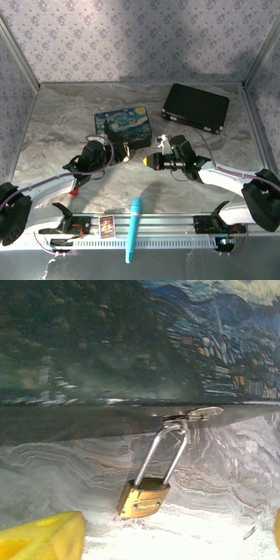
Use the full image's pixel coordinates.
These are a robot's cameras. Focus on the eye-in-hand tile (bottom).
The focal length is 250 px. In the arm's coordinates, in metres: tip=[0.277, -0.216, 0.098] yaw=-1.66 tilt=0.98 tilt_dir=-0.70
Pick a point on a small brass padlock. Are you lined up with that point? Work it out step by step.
Small brass padlock: pixel (141, 498)
Going straight down, the gripper lands at: (92, 516)
Gap right in the image ≈ 0.022 m
Gap up in the image ≈ 0.012 m
Image right, in the arm's axes = (cos(yaw), sin(yaw)) = (cos(-1.66), sin(-1.66)) = (-0.089, -0.996)
Image up, in the arm's axes = (-sin(yaw), cos(yaw)) = (0.996, -0.089)
Move = gap right × image right + gap up × image up = 0.022 × (-0.089, -0.996) + 0.012 × (0.996, -0.089) = (0.010, -0.023) m
Goal = tip + move = (0.277, -0.216) + (0.010, -0.023) = (0.287, -0.239) m
Distance to move = √(0.010² + (-0.023)²) = 0.025 m
Lined up (within 0.02 m)? 0.025 ≥ 0.02, so no
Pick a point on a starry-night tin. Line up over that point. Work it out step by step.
Starry-night tin: pixel (128, 336)
Going straight down, the gripper lands at: (92, 516)
Gap right in the image ≈ -0.027 m (as if seen from straight overhead; perspective puts the point's pixel right of the landing spot)
Gap up in the image ≈ 0.069 m
Image right, in the arm's axes = (cos(yaw), sin(yaw)) = (cos(-1.66), sin(-1.66)) = (-0.089, -0.996)
Image up, in the arm's axes = (-sin(yaw), cos(yaw)) = (0.996, -0.089)
Move = gap right × image right + gap up × image up = -0.027 × (-0.089, -0.996) + 0.069 × (0.996, -0.089) = (0.071, 0.021) m
Goal = tip + move = (0.277, -0.216) + (0.071, 0.021) = (0.348, -0.195) m
Distance to move = √(0.071² + 0.021²) = 0.074 m
Lined up before moving (within 0.02 m)? 0.074 ≥ 0.02, so no
